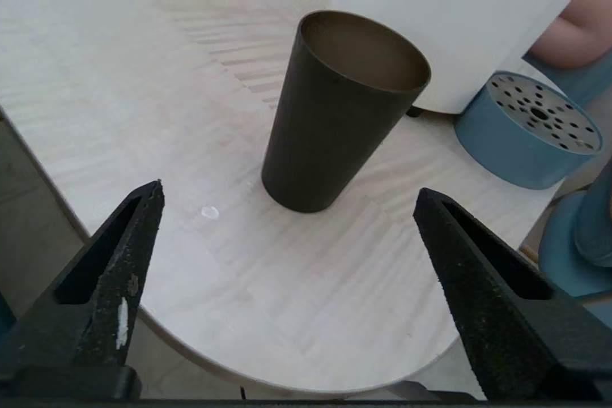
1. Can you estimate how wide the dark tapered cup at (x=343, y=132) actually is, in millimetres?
70 mm.
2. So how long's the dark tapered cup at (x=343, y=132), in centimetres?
12.9 cm.
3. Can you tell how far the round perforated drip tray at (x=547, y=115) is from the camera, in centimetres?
37.0 cm.
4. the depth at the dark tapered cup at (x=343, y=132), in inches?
8.5 in.
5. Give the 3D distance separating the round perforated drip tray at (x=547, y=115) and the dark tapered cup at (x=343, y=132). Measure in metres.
0.290 m.
